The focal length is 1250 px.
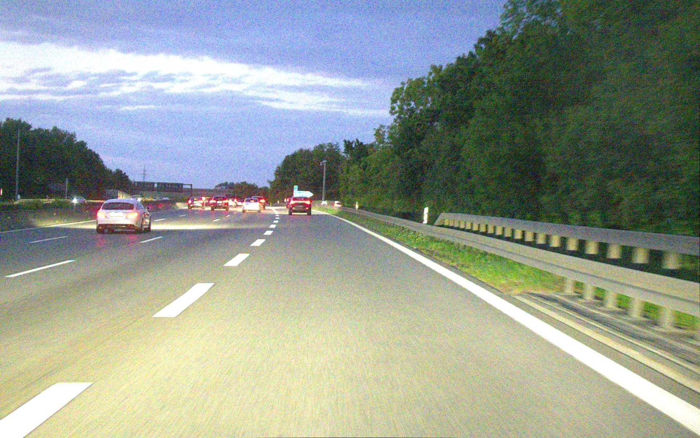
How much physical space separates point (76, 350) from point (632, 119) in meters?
18.9

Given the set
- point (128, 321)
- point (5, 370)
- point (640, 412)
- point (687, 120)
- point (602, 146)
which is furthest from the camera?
point (602, 146)

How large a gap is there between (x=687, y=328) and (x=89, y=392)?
7.44m

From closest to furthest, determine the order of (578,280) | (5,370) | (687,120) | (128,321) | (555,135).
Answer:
1. (5,370)
2. (128,321)
3. (578,280)
4. (687,120)
5. (555,135)

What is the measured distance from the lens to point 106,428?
27.2 ft

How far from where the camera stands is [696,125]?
74.7 ft

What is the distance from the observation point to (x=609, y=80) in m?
34.8

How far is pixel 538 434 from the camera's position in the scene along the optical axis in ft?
26.7

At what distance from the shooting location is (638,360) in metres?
11.9

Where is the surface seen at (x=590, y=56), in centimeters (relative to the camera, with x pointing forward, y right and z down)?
(3627, 705, -457)

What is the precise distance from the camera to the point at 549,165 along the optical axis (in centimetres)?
3577

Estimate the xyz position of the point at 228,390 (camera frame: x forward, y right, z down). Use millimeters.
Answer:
(9938, -945, 1390)

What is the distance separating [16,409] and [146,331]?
5.29 meters

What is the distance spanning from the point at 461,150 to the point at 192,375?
47.3m

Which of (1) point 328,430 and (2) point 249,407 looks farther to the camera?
(2) point 249,407

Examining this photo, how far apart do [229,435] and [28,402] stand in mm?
2057

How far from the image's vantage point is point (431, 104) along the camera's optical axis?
232 ft

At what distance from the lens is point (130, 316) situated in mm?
16079

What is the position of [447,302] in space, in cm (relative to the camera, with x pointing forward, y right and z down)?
(1847, 148, 128)

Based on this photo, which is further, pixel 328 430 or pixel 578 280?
pixel 578 280

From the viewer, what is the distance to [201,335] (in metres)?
13.8

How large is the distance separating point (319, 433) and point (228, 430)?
602 millimetres

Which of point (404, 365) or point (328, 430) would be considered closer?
point (328, 430)
